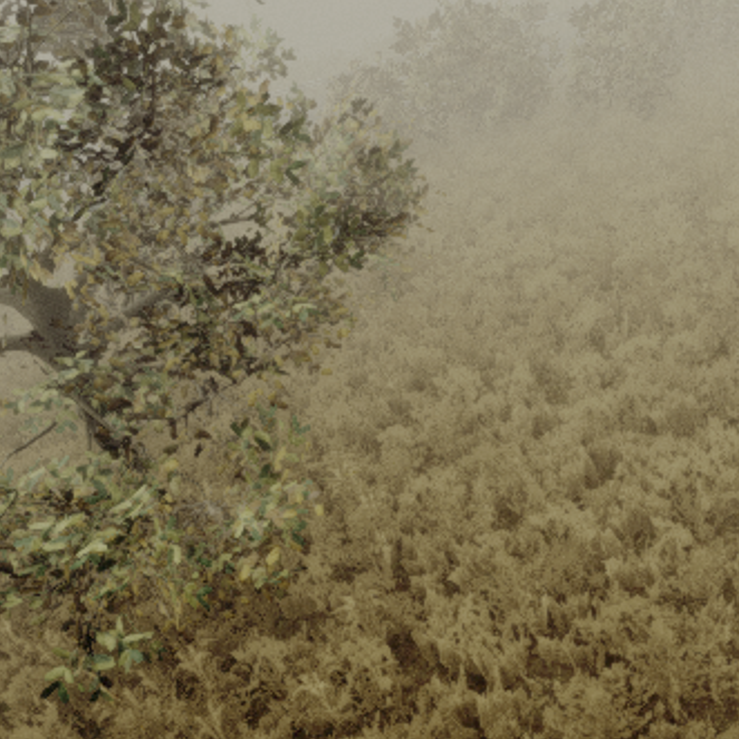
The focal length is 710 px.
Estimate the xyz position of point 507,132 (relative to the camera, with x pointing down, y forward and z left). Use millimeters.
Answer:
(-6048, 18092, -3561)

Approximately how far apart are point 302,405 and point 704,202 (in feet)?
22.8

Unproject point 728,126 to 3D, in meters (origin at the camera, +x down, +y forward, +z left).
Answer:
(-4.90, 14.09, -7.24)

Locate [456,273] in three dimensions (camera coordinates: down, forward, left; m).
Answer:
(-1.63, 12.00, -1.49)

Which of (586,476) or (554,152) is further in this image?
(554,152)

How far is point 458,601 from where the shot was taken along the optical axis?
5906mm

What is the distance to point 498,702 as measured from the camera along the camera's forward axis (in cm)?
511

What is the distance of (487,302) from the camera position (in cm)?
1063

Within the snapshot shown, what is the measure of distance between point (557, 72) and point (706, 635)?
830 inches

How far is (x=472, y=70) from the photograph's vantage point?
18.8 m

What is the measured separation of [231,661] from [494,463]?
3.07 m

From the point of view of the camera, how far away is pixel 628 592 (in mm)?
5490

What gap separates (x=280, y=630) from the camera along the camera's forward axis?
6.67m

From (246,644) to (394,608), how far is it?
1.40 meters

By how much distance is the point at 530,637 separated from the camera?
5755 mm

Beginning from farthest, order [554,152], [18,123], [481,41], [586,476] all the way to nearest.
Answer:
1. [481,41]
2. [554,152]
3. [586,476]
4. [18,123]

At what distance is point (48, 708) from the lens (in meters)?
6.10

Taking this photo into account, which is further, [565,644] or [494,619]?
[494,619]

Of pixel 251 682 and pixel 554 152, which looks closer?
pixel 251 682

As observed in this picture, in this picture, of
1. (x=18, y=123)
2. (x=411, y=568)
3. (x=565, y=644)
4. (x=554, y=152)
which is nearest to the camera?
(x=18, y=123)

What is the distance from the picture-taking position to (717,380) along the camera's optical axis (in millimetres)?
7383

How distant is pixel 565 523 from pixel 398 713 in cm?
206

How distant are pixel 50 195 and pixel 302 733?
4394 mm
